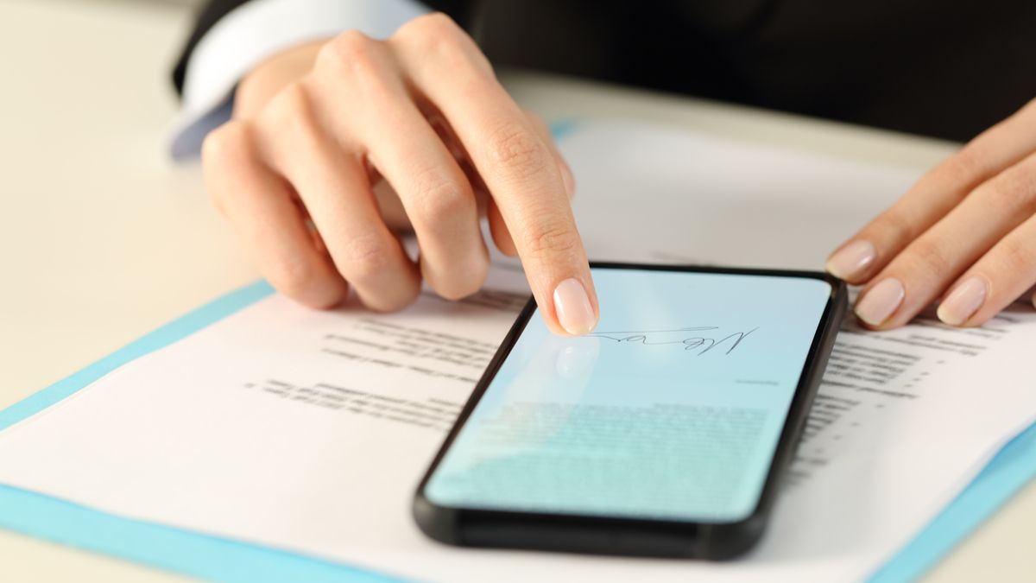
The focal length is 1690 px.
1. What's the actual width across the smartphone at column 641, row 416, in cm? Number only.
7.5
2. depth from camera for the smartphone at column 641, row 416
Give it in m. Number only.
0.405
